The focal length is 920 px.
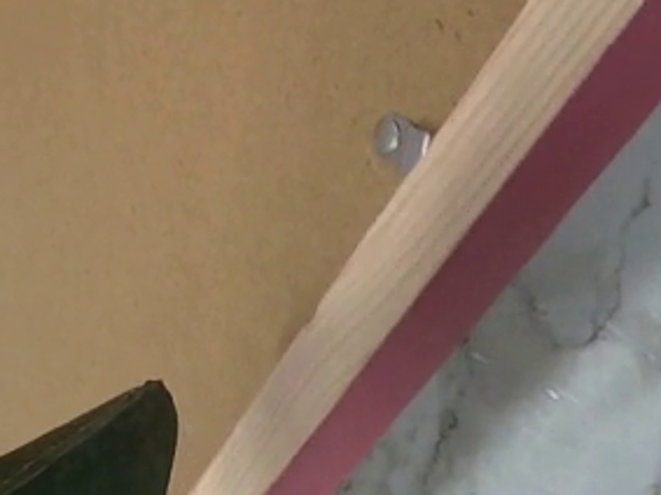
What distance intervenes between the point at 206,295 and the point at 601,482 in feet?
0.485

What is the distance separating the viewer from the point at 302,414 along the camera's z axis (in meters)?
0.154

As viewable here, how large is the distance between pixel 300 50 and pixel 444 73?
0.041m

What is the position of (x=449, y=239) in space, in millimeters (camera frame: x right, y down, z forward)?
(17, -1, 128)

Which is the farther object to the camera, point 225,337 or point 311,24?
point 225,337

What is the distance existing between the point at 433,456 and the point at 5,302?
14.3 cm

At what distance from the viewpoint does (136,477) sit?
0.135 m

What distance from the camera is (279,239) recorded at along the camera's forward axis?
182 mm

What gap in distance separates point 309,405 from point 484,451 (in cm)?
16.0

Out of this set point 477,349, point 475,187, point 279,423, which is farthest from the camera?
point 477,349

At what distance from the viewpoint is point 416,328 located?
138 mm

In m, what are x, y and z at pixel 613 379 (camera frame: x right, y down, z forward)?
(0.086, 0.040, 0.269)

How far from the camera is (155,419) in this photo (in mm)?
144

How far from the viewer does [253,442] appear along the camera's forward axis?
6.53 inches

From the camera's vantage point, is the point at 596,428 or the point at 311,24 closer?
the point at 311,24

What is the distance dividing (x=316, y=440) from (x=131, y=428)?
33 millimetres

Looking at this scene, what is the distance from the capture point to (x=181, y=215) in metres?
0.211

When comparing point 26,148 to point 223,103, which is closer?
point 223,103

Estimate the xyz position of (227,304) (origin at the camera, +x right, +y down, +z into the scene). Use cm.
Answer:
(-2.1, 1.2, 19.6)

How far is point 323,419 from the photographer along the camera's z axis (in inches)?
5.93

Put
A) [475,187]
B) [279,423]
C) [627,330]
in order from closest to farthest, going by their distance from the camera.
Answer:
[475,187] → [279,423] → [627,330]

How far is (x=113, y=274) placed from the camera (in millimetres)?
236

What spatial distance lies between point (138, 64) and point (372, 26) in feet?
0.275
